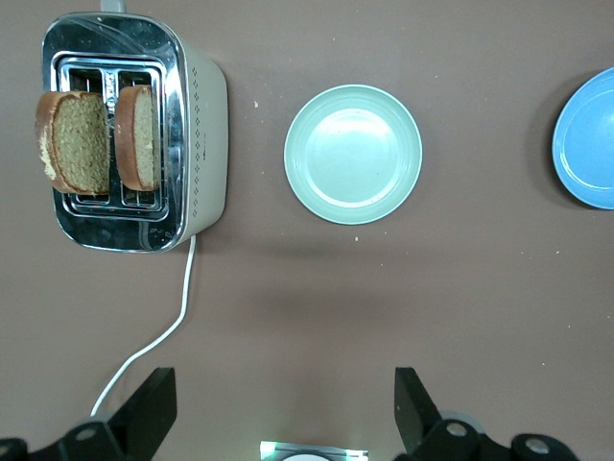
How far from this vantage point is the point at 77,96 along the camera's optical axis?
371mm

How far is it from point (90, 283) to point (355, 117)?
51.2 cm

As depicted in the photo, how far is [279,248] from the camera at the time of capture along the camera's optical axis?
59.4cm

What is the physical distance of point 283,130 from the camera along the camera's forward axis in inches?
21.83

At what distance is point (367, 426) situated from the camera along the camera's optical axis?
0.66 meters

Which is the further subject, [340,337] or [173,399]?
[340,337]

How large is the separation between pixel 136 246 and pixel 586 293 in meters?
0.66

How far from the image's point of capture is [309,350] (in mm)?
631

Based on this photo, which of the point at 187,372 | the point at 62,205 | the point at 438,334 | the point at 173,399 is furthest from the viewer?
the point at 187,372

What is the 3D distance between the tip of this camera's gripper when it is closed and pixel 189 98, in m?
0.33

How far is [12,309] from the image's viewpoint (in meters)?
0.64

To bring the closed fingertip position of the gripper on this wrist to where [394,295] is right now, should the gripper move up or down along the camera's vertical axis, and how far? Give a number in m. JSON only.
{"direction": "down", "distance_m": 0.036}

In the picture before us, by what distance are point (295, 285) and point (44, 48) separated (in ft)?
1.43

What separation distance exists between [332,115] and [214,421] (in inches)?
22.34

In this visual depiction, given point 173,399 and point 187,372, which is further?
point 187,372

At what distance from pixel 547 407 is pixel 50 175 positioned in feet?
2.62

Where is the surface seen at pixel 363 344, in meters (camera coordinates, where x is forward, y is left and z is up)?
(0.623, -0.089, -0.184)

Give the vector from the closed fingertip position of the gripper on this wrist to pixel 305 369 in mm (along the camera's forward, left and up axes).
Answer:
(475, -2, -169)

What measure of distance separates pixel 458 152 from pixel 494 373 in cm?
37.5

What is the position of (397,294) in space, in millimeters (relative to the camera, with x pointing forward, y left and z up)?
(601, -142, -96)

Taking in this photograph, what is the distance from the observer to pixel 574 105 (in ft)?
1.67

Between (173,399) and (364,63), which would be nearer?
(173,399)

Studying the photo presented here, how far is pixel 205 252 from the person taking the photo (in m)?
0.60

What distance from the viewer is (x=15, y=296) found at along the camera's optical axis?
63.6 cm

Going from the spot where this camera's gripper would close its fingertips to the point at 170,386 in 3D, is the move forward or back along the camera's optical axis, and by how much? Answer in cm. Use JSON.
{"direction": "back", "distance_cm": 1.8}

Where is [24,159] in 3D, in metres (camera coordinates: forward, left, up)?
(0.586, 0.455, 0.119)

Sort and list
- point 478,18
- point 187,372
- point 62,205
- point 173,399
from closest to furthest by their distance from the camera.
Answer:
point 173,399 < point 62,205 < point 478,18 < point 187,372
